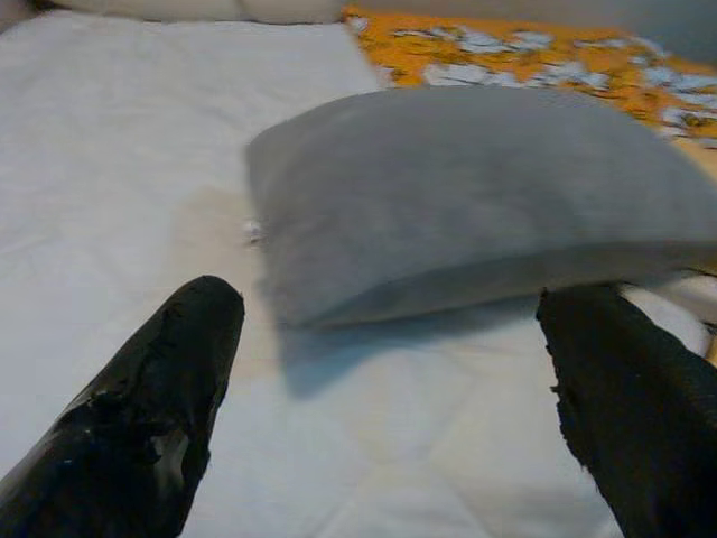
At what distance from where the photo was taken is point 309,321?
0.266m

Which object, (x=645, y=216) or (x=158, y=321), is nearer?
(x=158, y=321)

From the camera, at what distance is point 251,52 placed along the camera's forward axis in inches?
34.24

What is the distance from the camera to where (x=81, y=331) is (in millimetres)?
326

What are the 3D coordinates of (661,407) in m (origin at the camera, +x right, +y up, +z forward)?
(0.044, -0.021, 0.065)

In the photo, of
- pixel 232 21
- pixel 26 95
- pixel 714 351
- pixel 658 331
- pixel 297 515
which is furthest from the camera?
pixel 232 21

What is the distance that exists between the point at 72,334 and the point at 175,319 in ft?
0.992

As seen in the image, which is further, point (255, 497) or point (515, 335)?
point (515, 335)

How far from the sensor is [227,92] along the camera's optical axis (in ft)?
2.332

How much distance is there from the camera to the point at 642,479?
68mm

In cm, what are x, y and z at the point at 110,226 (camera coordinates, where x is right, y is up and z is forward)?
(-23.1, 3.4, 42.0)

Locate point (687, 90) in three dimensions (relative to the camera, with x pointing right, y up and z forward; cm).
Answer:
(65.7, 34.7, 90.1)

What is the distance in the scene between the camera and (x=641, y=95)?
2.782 feet

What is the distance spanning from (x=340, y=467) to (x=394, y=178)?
184 mm

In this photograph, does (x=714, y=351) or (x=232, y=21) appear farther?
(x=232, y=21)

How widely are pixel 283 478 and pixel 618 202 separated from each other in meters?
0.294

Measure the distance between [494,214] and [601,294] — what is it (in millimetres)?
214

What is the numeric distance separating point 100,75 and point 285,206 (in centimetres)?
60.1

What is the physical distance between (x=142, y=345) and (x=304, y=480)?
23.3 centimetres

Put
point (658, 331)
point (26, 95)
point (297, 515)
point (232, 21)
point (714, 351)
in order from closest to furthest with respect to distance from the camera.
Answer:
point (658, 331), point (297, 515), point (714, 351), point (26, 95), point (232, 21)

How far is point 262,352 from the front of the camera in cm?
32.7

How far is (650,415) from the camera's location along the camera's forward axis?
6.7 cm

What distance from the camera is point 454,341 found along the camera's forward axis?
351 mm
